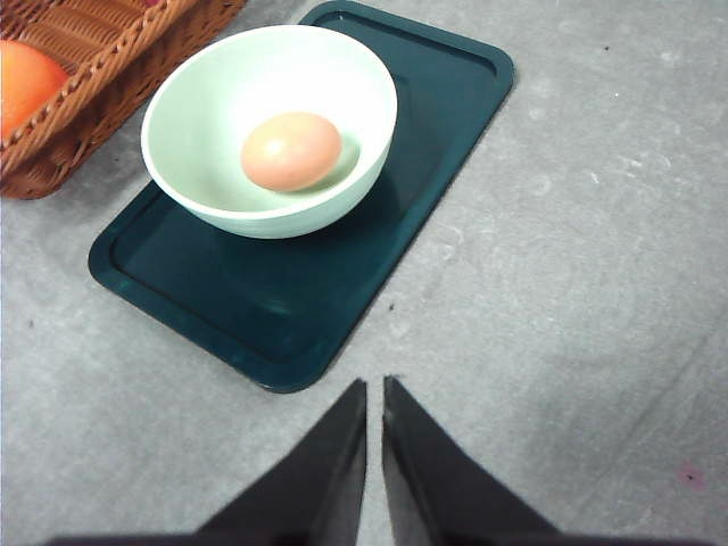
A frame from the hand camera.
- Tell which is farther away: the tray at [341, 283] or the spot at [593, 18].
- the spot at [593, 18]
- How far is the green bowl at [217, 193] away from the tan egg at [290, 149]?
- approx. 5.0 centimetres
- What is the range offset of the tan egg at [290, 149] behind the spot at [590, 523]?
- approx. 6.0 centimetres
